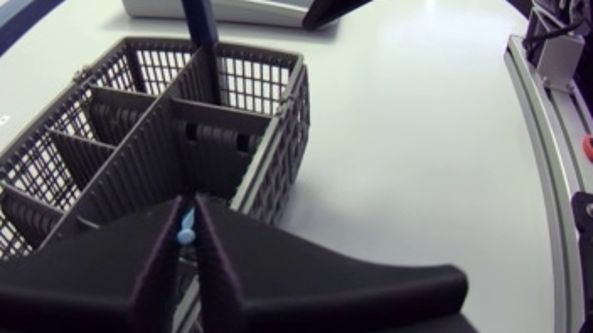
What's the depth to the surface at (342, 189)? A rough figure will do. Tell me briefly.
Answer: Maybe 326 mm.
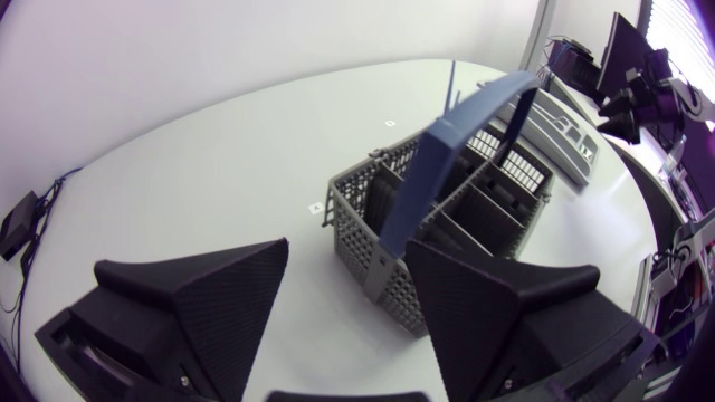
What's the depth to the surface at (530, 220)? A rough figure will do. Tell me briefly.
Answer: Maybe 187 mm.
